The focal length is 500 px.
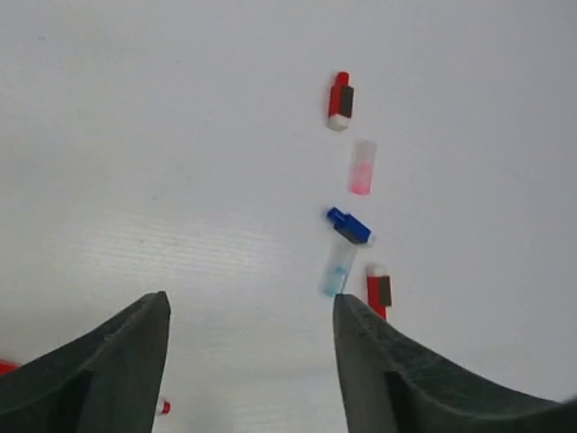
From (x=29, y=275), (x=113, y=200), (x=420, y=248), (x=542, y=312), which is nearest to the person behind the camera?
(x=29, y=275)

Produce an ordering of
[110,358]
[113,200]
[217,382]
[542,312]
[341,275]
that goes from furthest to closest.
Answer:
[542,312], [341,275], [217,382], [113,200], [110,358]

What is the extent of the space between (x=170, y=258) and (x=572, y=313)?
0.442 metres

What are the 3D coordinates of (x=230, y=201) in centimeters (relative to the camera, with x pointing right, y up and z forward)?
(-3.6, 0.9, 30.7)

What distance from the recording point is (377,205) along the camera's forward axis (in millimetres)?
377

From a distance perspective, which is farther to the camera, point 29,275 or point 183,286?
point 183,286

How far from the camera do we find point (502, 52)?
1.610 ft

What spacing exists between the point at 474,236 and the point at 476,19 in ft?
0.656

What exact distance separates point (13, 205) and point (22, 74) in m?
0.067

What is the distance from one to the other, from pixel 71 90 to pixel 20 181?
5.6 cm

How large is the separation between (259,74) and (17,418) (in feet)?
0.953

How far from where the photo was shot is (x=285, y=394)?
12.38 inches

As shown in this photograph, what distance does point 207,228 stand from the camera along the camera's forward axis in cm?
29.6

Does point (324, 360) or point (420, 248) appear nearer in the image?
point (324, 360)

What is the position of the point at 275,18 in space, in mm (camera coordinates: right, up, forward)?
(-9, 133, 342)

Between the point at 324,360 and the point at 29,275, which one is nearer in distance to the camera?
the point at 29,275

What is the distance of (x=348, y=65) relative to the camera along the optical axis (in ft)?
1.230

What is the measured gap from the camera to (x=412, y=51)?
0.417 meters

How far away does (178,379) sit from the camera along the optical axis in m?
0.275

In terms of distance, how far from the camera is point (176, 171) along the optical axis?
0.290 metres

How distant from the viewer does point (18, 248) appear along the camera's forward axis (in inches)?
9.35

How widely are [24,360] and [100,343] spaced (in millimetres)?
165

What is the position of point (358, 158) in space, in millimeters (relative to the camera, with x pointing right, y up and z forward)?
(51, 42, 369)
